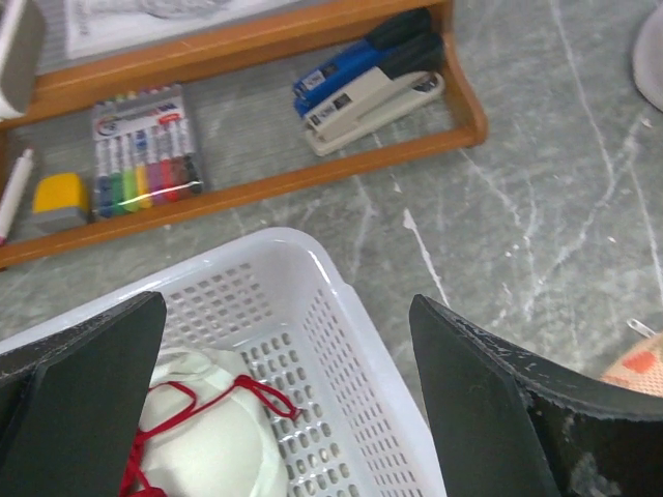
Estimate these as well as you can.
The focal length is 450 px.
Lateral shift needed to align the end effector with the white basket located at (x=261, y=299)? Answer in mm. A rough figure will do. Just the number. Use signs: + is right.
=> -29
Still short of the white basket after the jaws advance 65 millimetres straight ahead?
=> Yes
